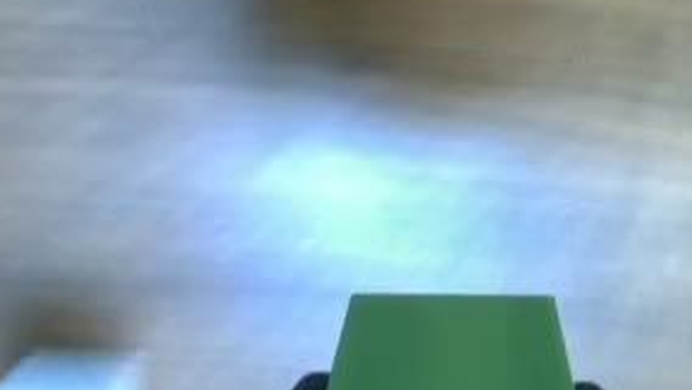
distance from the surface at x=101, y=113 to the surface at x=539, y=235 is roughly 9.6 cm
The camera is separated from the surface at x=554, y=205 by 17.0 cm.
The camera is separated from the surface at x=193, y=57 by 16.4 cm.
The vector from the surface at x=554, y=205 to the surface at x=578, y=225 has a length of 0.7 cm.
